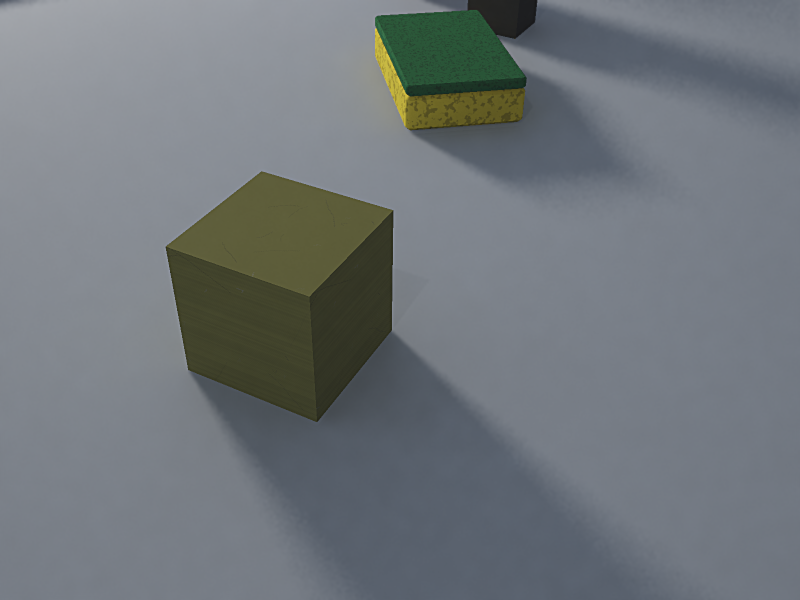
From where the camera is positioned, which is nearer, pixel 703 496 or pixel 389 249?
pixel 703 496

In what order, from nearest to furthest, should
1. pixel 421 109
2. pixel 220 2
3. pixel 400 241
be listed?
pixel 400 241
pixel 421 109
pixel 220 2

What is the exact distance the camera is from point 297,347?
0.913 feet

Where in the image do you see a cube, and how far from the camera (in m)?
[284,291], 0.266 m

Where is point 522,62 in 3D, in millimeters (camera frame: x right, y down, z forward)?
(74, -143, 529)

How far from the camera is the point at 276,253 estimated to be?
0.916ft

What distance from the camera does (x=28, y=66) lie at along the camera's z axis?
1.685ft

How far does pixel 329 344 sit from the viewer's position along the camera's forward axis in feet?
0.937

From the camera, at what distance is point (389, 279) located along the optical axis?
1.036ft

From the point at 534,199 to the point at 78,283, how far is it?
0.669ft

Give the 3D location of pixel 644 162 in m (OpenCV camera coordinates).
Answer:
(0.122, -0.068, 0.437)

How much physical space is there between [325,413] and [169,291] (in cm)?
9.4

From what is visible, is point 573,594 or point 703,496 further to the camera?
point 703,496

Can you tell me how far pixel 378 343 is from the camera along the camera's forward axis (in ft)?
1.067

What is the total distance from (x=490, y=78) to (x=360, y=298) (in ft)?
0.655

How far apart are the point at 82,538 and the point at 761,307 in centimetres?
26.2

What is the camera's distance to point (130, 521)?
263mm

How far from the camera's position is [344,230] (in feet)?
0.951
